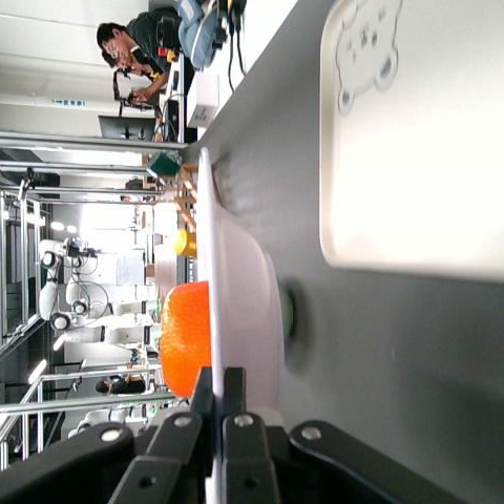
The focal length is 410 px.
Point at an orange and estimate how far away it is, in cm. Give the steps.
Location: (186, 312)
Edge pixels: (185, 284), (185, 396)
Apparent size = 396 - 284 = 112 px
Physical size: about 5.7 cm
Distance from the camera = focal length * physical size / apparent size = 410 * 5.7 / 112 = 20.9 cm
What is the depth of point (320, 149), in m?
0.458
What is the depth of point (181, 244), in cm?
101.6
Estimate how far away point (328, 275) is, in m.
0.456
